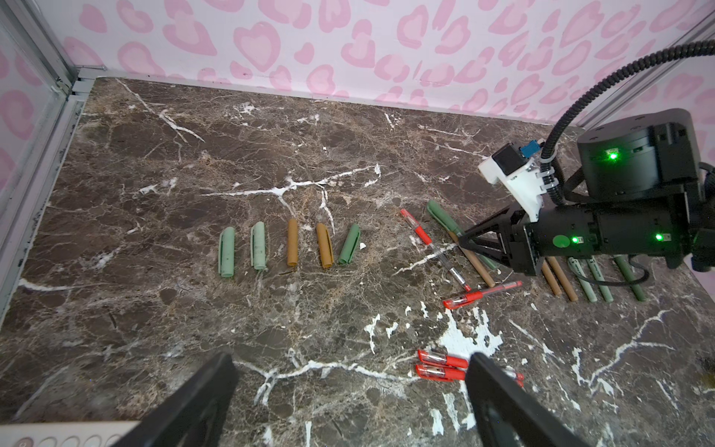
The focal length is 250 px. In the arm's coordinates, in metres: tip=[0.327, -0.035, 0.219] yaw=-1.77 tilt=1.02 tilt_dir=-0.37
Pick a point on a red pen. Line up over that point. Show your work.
Red pen: pixel (467, 298)
Going straight down, the gripper lands at: (299, 374)
Offset right in the picture ≈ 0.229 m
Offset up in the picture ≈ 0.087 m
Picture right, in the arm's axes = (cos(yaw), sin(yaw)) = (cos(-1.77), sin(-1.77)) = (-0.198, -0.980)
Picture up, in the arm's axes = (-sin(yaw), cos(yaw)) = (0.980, -0.198)
Move = offset right × picture right + offset up × picture up = 0.229 × (-0.198, -0.980) + 0.087 × (0.980, -0.198) = (0.040, -0.242) m
New position = tip + move = (0.327, -0.035) + (0.040, -0.242) = (0.367, -0.277) m
Length of the move = √(0.040² + (-0.242)²) = 0.245 m
Lined up before moving (within 0.02 m)? 0.245 ≥ 0.02, so no
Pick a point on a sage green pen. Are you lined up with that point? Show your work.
Sage green pen: pixel (443, 218)
Going straight down, the gripper lands at: (299, 374)
Offset right in the picture ≈ 0.216 m
Offset up in the picture ≈ 0.212 m
Picture right, in the arm's axes = (cos(yaw), sin(yaw)) = (cos(-1.77), sin(-1.77)) = (-0.198, -0.980)
Picture up, in the arm's axes = (-sin(yaw), cos(yaw)) = (0.980, -0.198)
Move = offset right × picture right + offset up × picture up = 0.216 × (-0.198, -0.980) + 0.212 × (0.980, -0.198) = (0.165, -0.254) m
New position = tip + move = (0.327, -0.035) + (0.165, -0.254) = (0.492, -0.289) m
Length of the move = √(0.165² + (-0.254)²) = 0.303 m
Lined up (within 0.02 m)? 0.303 ≥ 0.02, so no
